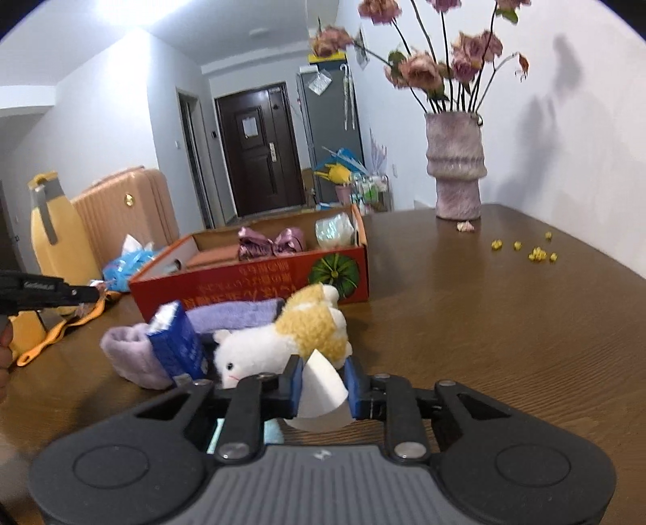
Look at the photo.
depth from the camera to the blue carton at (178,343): 0.8 feet
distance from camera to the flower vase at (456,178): 1.8 feet
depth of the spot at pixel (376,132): 6.9 feet
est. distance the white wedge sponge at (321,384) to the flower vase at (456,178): 1.9 feet
